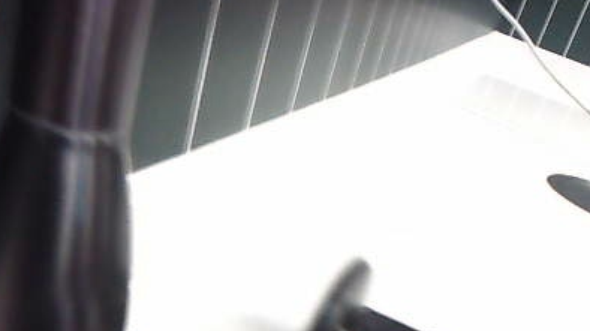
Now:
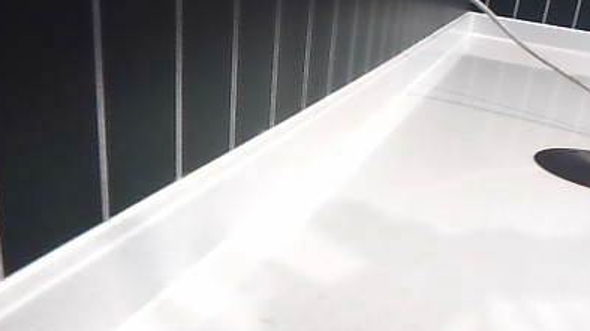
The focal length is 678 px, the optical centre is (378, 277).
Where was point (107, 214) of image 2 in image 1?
[189, 146]
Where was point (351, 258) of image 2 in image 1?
[380, 235]
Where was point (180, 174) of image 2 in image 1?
[248, 125]
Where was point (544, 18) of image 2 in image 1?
[565, 52]
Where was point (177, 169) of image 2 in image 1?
[246, 121]
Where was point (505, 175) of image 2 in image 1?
[519, 189]
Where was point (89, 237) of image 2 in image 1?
[171, 165]
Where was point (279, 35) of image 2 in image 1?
[347, 16]
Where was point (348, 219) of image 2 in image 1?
[377, 200]
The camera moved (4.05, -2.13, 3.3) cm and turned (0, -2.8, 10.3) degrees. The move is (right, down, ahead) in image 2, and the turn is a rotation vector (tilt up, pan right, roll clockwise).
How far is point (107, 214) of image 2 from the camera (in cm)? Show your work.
In image 1: (189, 146)
Lens distortion: small
With the camera's turn undone = (189, 146) rotated by (0, 2.8, -10.3) degrees = (204, 180)
Parallax in x = 204 - 107 = 97 px
Pixels from centre = 204 - 378 = -174 px
Depth = (focal length * move right - pixels from centre * move ahead) / parallax = (678 * 4.05 - (-174) * 3.3) / 97 = (2745.9 - (-574.2)) / 97 = 3320.1 / 97 = 34.2 cm
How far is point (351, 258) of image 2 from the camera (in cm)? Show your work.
In image 1: (380, 235)
Lens distortion: small
With the camera's turn undone = (380, 235) rotated by (0, 2.8, -10.3) degrees = (405, 232)
Parallax in x = 405 - 351 = 54 px
Pixels from centre = 405 - 378 = 27 px
Depth = (focal length * move right - pixels from centre * move ahead) / parallax = (678 * 4.05 - 27 * 3.3) / 54 = (2745.9 - 89.1) / 54 = 2656.8 / 54 = 49.2 cm
